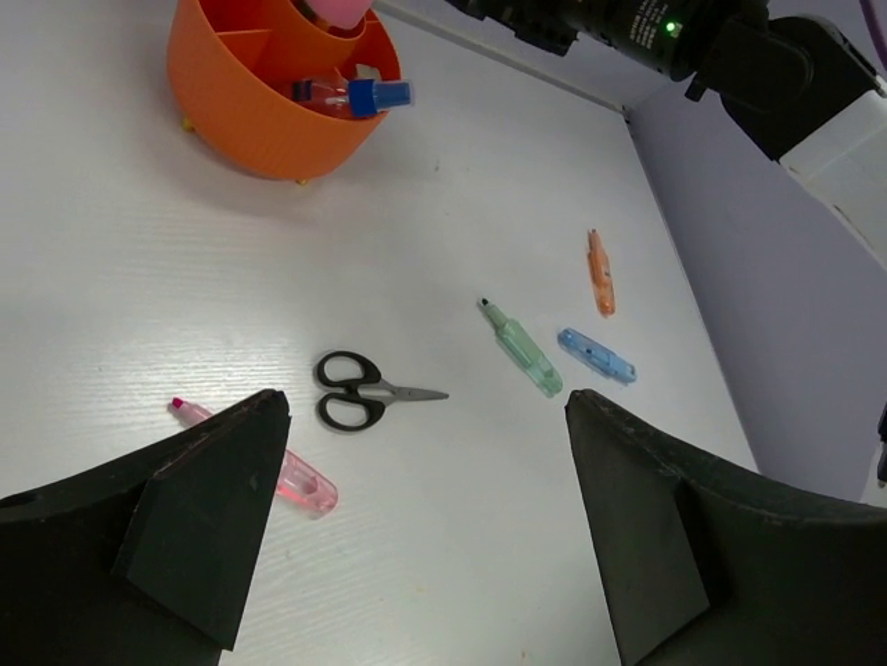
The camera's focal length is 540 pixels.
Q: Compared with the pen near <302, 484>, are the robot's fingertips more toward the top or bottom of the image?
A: Top
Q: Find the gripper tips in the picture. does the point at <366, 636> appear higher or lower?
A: Lower
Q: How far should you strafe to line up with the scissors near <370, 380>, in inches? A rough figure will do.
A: Left: 2 inches
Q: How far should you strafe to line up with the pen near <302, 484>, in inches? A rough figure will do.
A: Left: 3 inches
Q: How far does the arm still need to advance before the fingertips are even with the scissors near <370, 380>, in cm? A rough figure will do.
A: 15 centimeters
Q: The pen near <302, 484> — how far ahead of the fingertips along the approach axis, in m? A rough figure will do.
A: 0.06 meters
